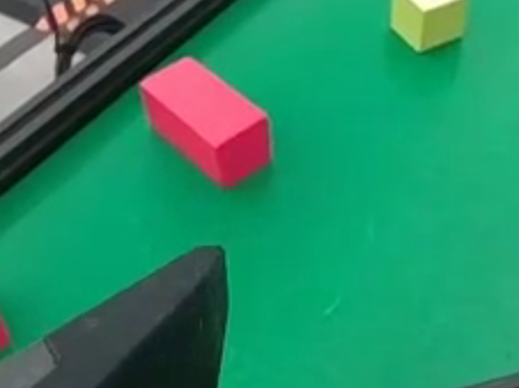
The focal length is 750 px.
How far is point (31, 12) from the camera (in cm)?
189.1
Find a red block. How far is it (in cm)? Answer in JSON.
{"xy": [205, 118], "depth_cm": 34.2}
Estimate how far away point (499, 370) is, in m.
0.28
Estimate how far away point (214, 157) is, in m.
0.34
